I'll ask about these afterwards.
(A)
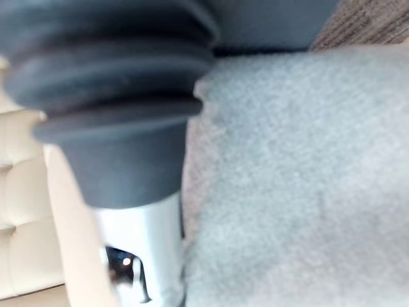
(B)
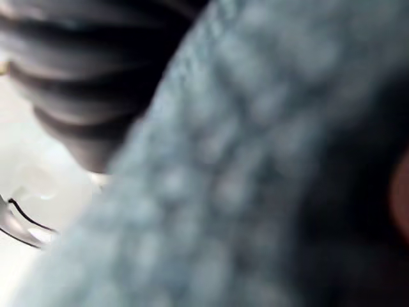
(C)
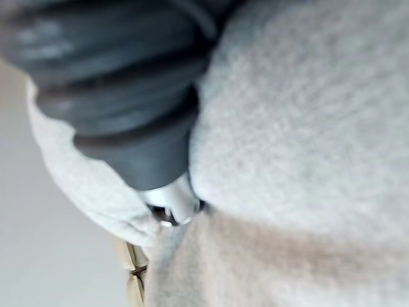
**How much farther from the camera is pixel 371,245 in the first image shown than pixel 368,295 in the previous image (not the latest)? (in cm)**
6.7

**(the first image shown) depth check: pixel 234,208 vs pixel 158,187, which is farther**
pixel 234,208

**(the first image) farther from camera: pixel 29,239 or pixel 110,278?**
pixel 29,239

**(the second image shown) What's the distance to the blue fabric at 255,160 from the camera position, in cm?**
3.9

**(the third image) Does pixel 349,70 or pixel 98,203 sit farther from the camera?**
pixel 98,203

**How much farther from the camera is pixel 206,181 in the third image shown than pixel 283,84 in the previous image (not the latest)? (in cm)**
3.0

